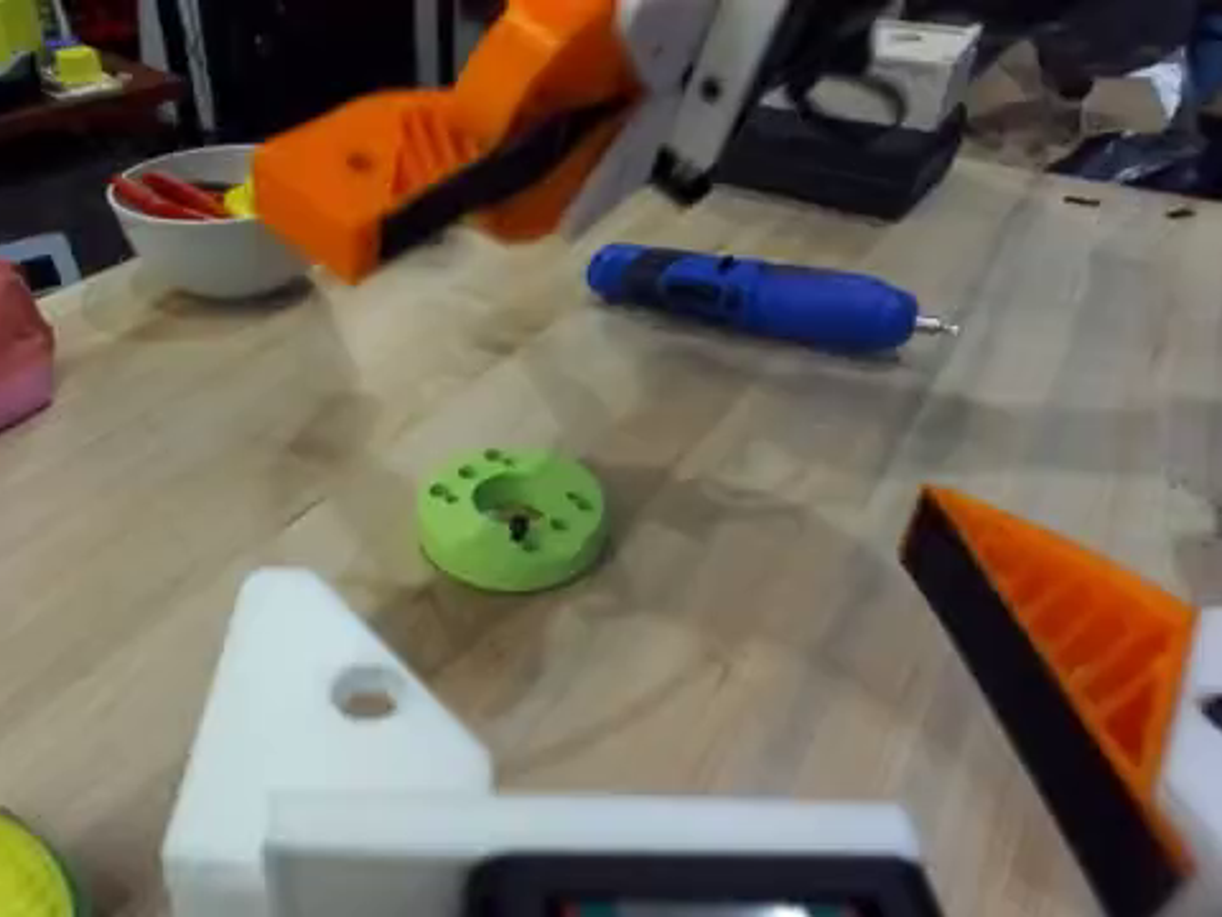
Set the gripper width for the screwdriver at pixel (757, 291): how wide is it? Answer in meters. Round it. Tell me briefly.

Something like 0.05 m.

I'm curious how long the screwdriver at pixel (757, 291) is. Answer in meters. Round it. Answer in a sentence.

It comes to about 0.23 m.

